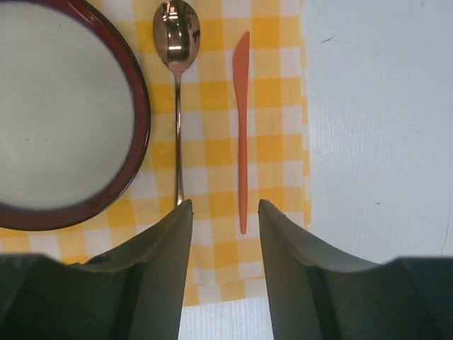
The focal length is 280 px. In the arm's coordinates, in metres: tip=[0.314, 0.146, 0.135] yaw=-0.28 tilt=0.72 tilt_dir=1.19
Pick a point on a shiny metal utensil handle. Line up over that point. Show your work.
Shiny metal utensil handle: at (178, 173)
Spot straight below the gripper: (215, 172)
Gap right in the picture: about -0.034 m
Gap up in the picture: about 0.000 m
Picture right, in the arm's axes = (cos(yaw), sin(yaw)) = (cos(-0.28), sin(-0.28)) = (0.961, -0.276)
Picture up, in the arm's axes = (-sin(yaw), cos(yaw)) = (0.276, 0.961)
Move = gap right * picture right + gap up * picture up = -0.034 * (0.961, -0.276) + 0.000 * (0.276, 0.961) = (-0.033, 0.009) m
Goal = tip + move = (0.314, 0.146) + (-0.033, 0.009) = (0.281, 0.155) m
Distance to move = sqrt((-0.033)^2 + 0.009^2) = 0.034 m
Lined up before the move (within 0.02 m)? 0.034 >= 0.02, so no
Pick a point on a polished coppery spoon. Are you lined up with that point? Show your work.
Polished coppery spoon: at (175, 24)
Spot straight below the gripper: (215, 172)
Gap right in the picture: about -0.032 m
Gap up in the picture: about 0.121 m
Picture right, in the arm's axes = (cos(yaw), sin(yaw)) = (cos(-0.28), sin(-0.28)) = (0.961, -0.276)
Picture up, in the arm's axes = (-sin(yaw), cos(yaw)) = (0.276, 0.961)
Move = gap right * picture right + gap up * picture up = -0.032 * (0.961, -0.276) + 0.121 * (0.276, 0.961) = (0.003, 0.125) m
Goal = tip + move = (0.314, 0.146) + (0.003, 0.125) = (0.317, 0.271) m
Distance to move = sqrt(0.003^2 + 0.125^2) = 0.125 m
Lined up (within 0.02 m)? 0.125 >= 0.02, so no
